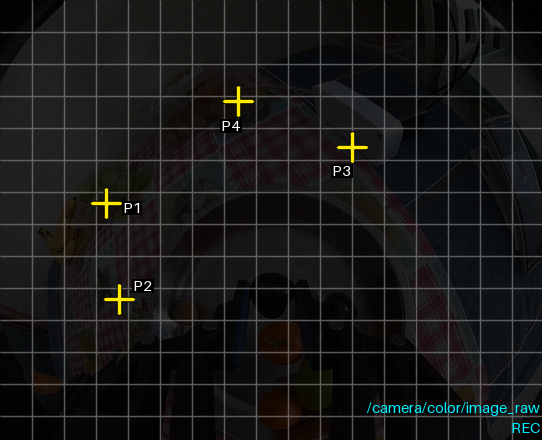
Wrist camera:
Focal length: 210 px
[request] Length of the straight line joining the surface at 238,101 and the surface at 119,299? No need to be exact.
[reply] 39 centimetres
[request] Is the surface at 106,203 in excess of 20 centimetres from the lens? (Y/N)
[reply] Y
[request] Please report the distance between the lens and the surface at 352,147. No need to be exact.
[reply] It's about 21 centimetres away.
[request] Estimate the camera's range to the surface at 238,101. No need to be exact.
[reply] The surface at 238,101 sits about 31 centimetres away.
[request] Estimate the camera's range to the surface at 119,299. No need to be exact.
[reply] It's about 25 centimetres away.
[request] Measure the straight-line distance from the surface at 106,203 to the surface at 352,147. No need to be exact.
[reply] Looks like 42 centimetres.
